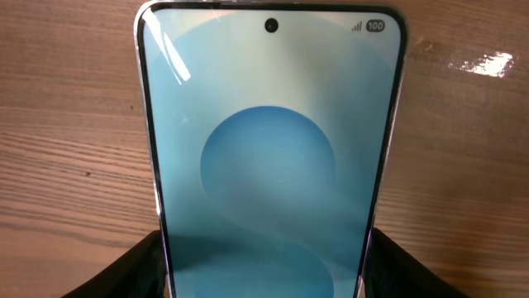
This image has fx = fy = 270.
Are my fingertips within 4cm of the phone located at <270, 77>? no
